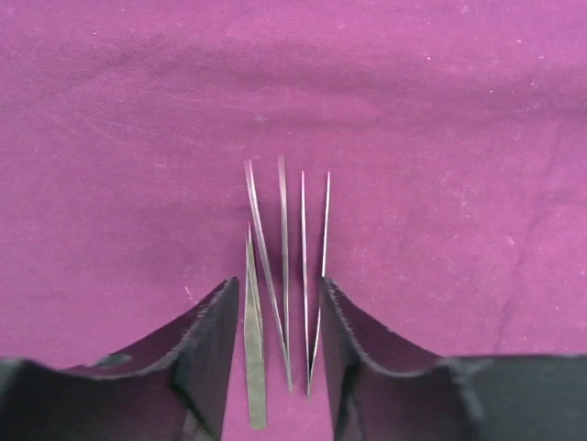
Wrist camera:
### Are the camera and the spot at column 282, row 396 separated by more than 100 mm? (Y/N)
Y

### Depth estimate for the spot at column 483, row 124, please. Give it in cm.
The depth is 16.8 cm.

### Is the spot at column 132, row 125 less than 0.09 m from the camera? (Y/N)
N

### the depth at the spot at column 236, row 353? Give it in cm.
I'd say 20.1 cm.

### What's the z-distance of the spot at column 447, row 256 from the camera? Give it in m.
About 0.188 m.

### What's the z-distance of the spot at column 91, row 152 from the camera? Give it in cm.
16.5 cm.

